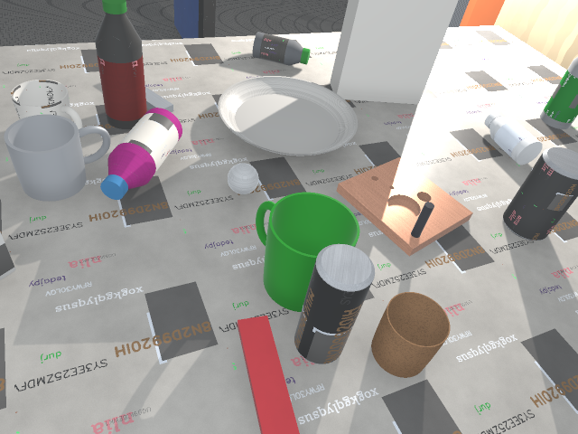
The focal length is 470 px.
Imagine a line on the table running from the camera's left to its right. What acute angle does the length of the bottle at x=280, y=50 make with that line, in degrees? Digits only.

12

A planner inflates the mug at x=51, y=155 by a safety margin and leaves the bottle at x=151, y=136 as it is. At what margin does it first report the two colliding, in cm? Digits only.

1.3

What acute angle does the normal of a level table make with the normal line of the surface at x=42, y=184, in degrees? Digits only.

88

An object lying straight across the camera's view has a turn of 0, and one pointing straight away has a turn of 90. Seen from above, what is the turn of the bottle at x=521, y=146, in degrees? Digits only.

70

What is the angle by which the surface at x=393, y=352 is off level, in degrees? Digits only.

89

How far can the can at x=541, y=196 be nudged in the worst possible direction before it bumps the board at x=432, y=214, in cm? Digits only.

5.3

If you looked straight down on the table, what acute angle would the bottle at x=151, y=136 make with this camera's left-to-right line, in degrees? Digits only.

77

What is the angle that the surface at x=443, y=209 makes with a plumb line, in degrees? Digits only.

90

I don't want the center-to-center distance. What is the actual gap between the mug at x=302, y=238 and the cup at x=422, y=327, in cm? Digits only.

5.7

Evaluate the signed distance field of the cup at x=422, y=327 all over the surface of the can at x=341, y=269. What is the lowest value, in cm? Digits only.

3.0

